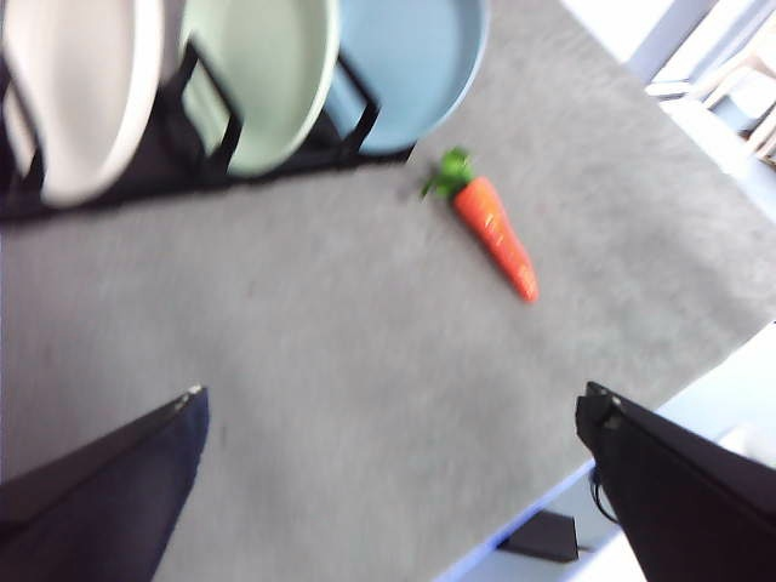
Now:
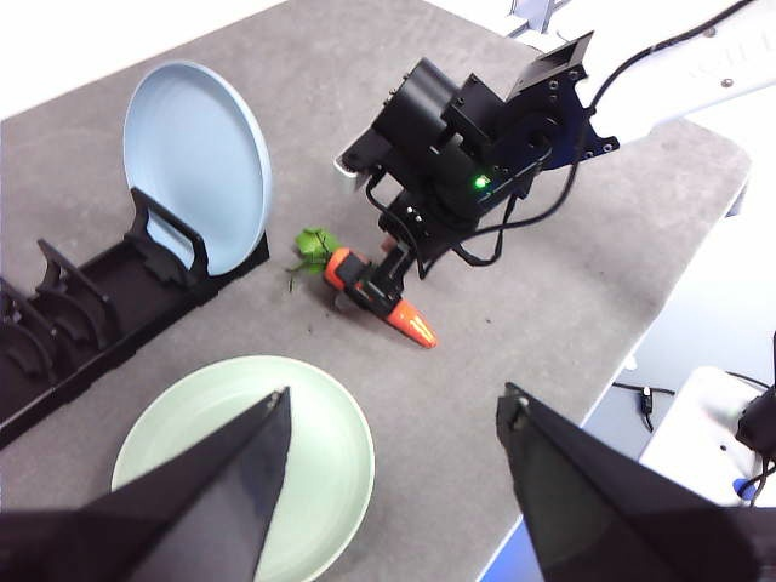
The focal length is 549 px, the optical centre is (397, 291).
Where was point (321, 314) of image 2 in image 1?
[440, 229]
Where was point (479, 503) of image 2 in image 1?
[543, 446]
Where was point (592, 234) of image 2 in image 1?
[681, 275]
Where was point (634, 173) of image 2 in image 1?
[724, 243]
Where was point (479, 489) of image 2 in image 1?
[546, 435]
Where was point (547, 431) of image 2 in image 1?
on the gripper
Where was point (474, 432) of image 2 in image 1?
[551, 387]
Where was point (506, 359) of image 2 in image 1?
[590, 341]
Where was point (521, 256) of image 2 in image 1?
[618, 265]
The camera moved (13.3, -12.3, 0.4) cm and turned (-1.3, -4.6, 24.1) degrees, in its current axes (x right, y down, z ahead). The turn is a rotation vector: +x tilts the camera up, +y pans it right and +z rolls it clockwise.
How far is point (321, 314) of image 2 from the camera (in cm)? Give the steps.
In image 1: (440, 229)
Lens distortion: small
With the camera's turn undone = (440, 229) rotated by (1.3, 4.6, -24.1) degrees = (452, 195)
Parallax in x = 452 - 321 = 131 px
Pixels from centre = 452 - 397 = 55 px
Depth = (focal length · move right - pixels from centre · move ahead) / parallax = (549 · 13.3 - 55 · 0.4) / 131 = (7301.7 - 22) / 131 = 7279.7 / 131 = 55.6 cm
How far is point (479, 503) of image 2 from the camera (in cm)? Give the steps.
In image 1: (543, 446)
Lens distortion: small
With the camera's turn undone = (543, 446) rotated by (1.3, 4.6, -24.1) degrees = (639, 353)
Parallax in x = 639 - 479 = 160 px
Pixels from centre = 639 - 397 = 242 px
Depth = (focal length · move right - pixels from centre · move ahead) / parallax = (549 · 13.3 - 242 · 0.4) / 160 = (7301.7 - 96.8) / 160 = 7204.9 / 160 = 45.0 cm
